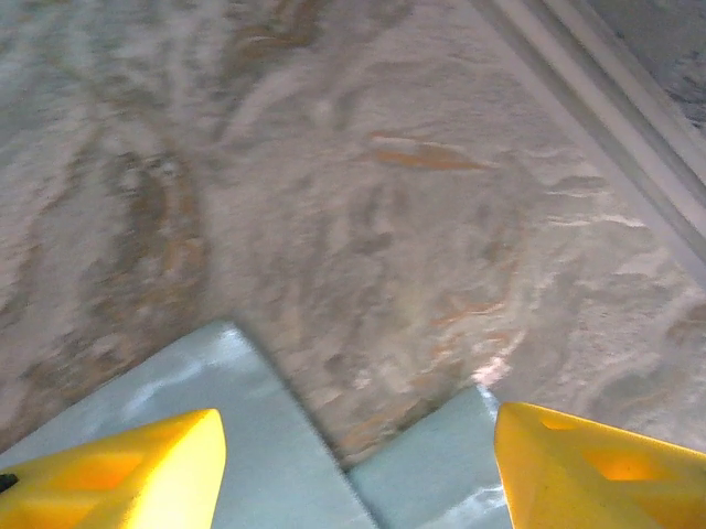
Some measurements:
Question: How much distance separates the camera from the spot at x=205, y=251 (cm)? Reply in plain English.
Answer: From the viewpoint of this photo, the spot at x=205, y=251 is 18.3 cm away.

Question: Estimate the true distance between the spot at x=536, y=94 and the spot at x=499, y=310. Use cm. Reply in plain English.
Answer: Going straight from the spot at x=536, y=94 to the spot at x=499, y=310 covers 9.5 cm.

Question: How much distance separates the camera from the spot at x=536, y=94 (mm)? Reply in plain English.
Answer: The spot at x=536, y=94 is at a depth of 185 mm.

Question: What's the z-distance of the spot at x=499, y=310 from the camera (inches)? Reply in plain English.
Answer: The camera is separated from the spot at x=499, y=310 by 7.5 in.

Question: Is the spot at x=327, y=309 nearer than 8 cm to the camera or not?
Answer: nope

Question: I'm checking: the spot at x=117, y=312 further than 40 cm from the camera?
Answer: nope

